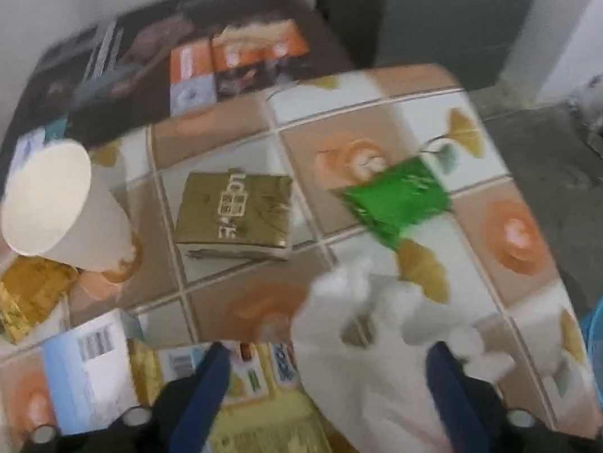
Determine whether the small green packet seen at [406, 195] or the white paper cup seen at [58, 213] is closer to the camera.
The small green packet seen at [406, 195] and the white paper cup seen at [58, 213] differ in depth, and the closer of them is the white paper cup.
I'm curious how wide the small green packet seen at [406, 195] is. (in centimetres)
To grasp the small green packet seen at [406, 195], the gripper must open about 4.3 cm.
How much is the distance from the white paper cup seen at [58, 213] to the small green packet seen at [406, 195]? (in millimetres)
The segment joining the white paper cup seen at [58, 213] and the small green packet seen at [406, 195] has a length of 223 mm.
